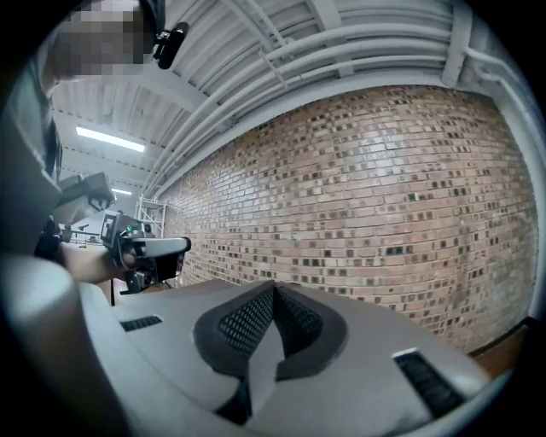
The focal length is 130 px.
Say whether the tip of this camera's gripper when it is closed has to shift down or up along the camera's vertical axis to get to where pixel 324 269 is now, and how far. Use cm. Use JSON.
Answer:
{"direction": "down", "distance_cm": 30.5}

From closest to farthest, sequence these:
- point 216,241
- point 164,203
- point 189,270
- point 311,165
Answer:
point 311,165, point 216,241, point 189,270, point 164,203

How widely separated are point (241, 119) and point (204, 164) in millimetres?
898

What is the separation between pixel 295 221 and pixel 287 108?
1.157 metres

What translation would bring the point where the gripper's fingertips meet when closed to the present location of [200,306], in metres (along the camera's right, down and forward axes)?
(-0.418, 0.492, 0.500)

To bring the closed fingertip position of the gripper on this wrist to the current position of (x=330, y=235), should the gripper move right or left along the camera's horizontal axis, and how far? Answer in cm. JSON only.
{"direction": "right", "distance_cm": 38.2}

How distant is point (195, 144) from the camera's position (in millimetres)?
2176

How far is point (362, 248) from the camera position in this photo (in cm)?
67.7

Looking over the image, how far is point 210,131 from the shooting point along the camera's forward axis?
55.99 inches

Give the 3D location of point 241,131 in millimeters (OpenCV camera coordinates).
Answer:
(-386, -1048, 1420)

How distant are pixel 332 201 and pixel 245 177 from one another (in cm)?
86.9

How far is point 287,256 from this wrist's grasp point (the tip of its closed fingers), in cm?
85.9

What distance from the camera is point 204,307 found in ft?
1.988

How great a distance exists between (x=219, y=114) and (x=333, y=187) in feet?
5.390

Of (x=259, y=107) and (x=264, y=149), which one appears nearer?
(x=264, y=149)

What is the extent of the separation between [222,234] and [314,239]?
3.165 ft

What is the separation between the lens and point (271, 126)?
3.894ft

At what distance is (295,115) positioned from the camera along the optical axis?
1051 mm

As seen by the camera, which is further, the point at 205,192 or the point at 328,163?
the point at 205,192

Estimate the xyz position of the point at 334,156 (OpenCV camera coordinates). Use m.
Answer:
(0.448, -0.420, 0.830)

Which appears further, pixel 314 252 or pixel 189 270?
pixel 189 270

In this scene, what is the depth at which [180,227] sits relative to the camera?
1.977m

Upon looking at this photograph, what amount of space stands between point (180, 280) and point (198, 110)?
8.380ft

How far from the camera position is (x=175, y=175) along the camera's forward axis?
2.578 m

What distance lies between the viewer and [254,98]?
3.460ft

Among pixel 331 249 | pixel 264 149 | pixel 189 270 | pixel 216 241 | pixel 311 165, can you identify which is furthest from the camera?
pixel 189 270

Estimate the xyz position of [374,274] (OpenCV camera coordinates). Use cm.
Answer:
(61.4, 35.9, 61.2)
